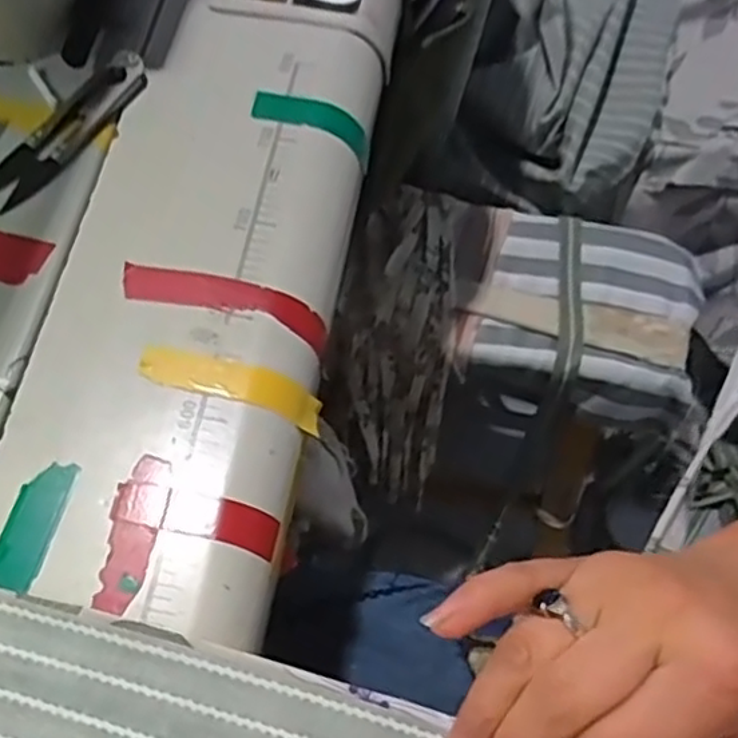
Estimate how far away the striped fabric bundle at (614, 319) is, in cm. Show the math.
Opposite edges: (465, 302), (689, 351)
Actual span ≈ 21.0 cm
Apparent span = √((689 - 465)² + (351 - 302)²) = 229 px
Focal length ≈ 800 px
Depth = focal length · actual span / apparent span = 800 · 21.0 / 229 = 73.4 cm
